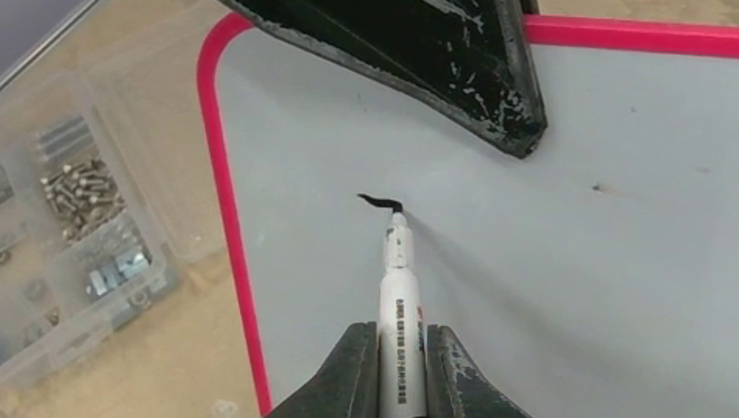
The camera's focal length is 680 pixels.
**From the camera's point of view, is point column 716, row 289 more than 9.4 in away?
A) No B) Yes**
A) No

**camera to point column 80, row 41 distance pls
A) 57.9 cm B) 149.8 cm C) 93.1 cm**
A) 57.9 cm

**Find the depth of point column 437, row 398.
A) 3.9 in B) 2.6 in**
A) 3.9 in

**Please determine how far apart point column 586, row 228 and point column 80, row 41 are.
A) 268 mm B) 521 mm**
B) 521 mm

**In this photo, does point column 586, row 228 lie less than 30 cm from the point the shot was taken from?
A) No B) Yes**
B) Yes

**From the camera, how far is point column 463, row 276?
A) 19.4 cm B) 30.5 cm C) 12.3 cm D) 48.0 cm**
A) 19.4 cm

